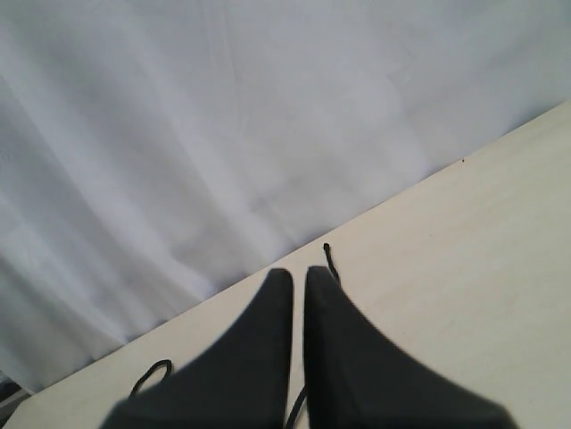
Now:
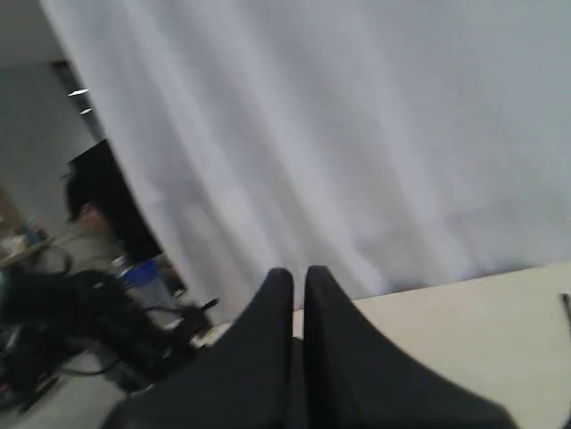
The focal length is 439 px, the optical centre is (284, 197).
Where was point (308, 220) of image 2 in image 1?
[114, 239]
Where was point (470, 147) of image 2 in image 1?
[252, 130]
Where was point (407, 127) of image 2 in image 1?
[190, 121]
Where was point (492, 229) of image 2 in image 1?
[291, 204]
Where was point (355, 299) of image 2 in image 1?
[186, 311]
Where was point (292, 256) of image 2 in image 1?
[106, 285]
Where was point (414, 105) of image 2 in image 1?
[191, 98]
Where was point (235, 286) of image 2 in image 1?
[49, 337]
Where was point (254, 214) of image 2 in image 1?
[50, 248]
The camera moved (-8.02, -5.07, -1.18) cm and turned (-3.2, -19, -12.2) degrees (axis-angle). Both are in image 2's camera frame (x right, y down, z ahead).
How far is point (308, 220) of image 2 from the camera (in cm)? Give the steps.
Same point in image 1: (114, 239)
Lens distortion: small
With the camera's turn undone = (114, 239) rotated by (3.2, 19, 12.2) degrees = (265, 193)
Shift in x = 265 - 308 = -43 px
Pixels from centre = 265 - 284 = -19 px
Depth = (focal length × move right - pixels from centre × move ahead) / shift = (439 × (-8.02) - (-19) × (-1.18)) / (-43) = (-3520.78 - 22.42) / (-43) = -3543.2 / (-43) = 82.4 cm
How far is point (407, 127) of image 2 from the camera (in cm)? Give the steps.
Same point in image 1: (190, 121)
Lens distortion: small
With the camera's turn undone = (190, 121) rotated by (3.2, 19, 12.2) degrees = (357, 94)
Shift in x = 357 - 407 = -50 px
Pixels from centre = 357 - 284 = 73 px
Depth = (focal length × move right - pixels from centre × move ahead) / shift = (439 × (-8.02) - 73 × (-1.18)) / (-50) = (-3520.78 - (-86.14)) / (-50) = -3434.64 / (-50) = 68.7 cm
